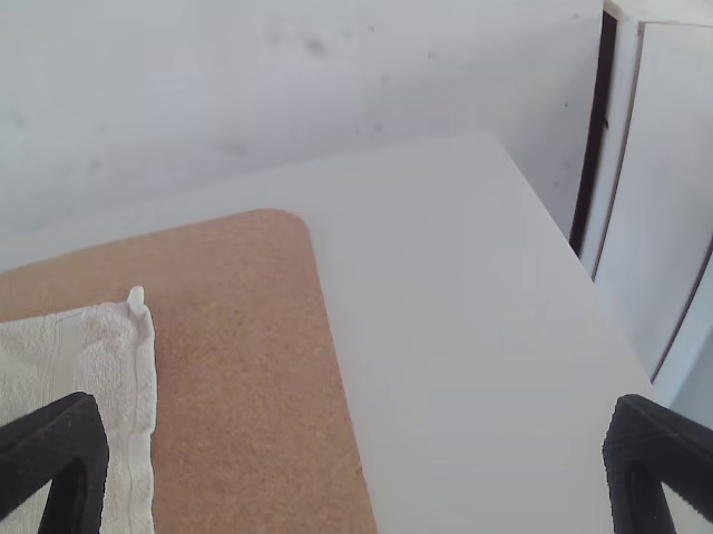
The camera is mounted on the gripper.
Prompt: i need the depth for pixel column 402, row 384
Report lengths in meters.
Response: 0.36

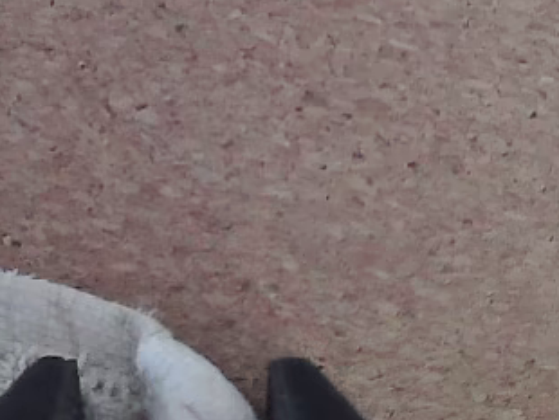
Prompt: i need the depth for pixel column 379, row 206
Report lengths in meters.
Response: 0.11

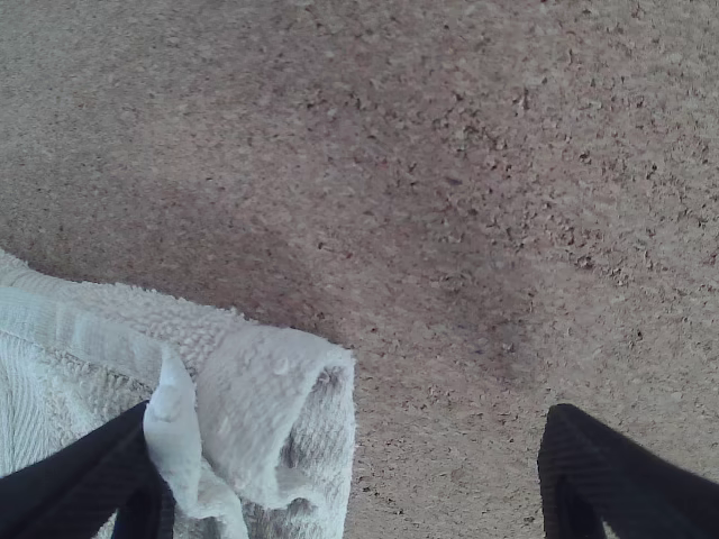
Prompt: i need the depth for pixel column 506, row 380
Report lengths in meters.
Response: 0.11

